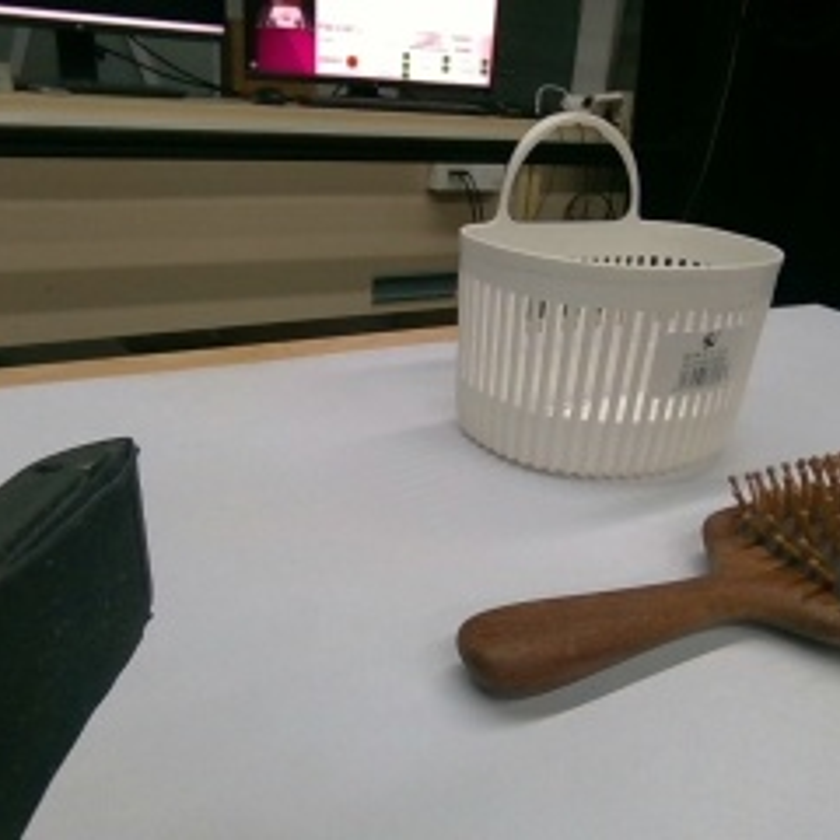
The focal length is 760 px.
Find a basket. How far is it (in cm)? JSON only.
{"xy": [610, 306], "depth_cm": 31.4}
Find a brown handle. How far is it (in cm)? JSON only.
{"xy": [537, 642], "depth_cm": 22.1}
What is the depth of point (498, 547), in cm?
29.7
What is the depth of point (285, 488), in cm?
33.1
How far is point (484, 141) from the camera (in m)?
1.300
